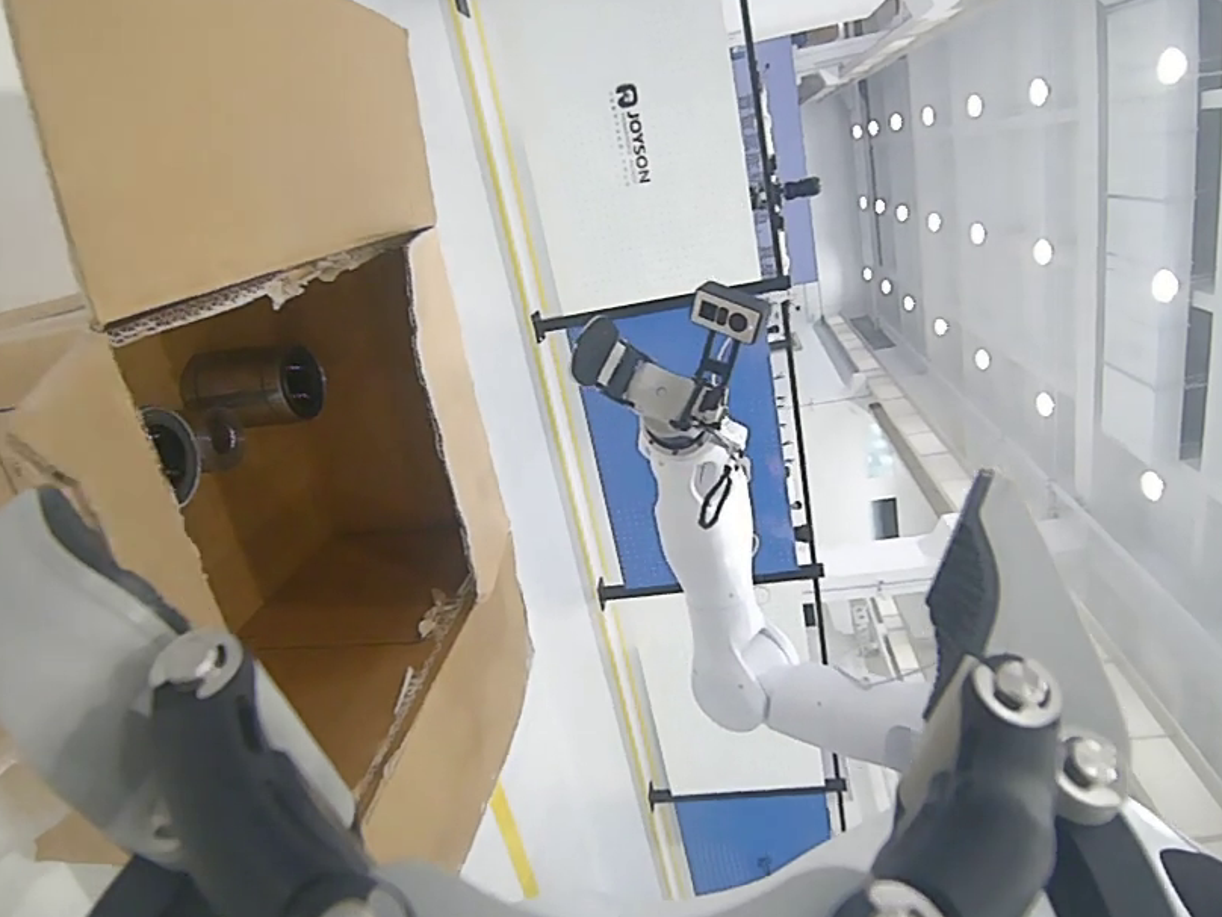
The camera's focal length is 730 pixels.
Considering only the image's vertical axis, the way the cardboard box at (227, 121) lies from the dark cylinder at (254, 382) is up.
To be horizontally centred in the photo, the cardboard box at (227, 121) would need to move right.
toward the cardboard box at (227, 121), the camera-relative depth direction for the dark cylinder: closer
